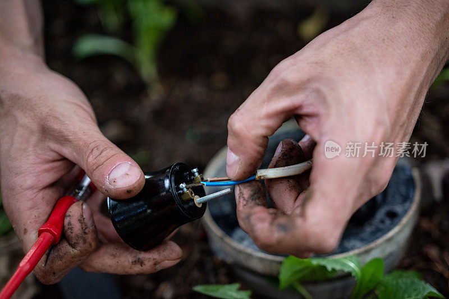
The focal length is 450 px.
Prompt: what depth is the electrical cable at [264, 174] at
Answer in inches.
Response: about 10 inches

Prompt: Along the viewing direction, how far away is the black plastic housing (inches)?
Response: about 10 inches

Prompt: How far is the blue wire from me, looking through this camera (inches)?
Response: about 11 inches

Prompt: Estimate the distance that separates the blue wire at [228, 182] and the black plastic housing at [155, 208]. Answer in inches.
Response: about 2 inches

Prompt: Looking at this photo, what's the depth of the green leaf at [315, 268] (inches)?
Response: about 13 inches

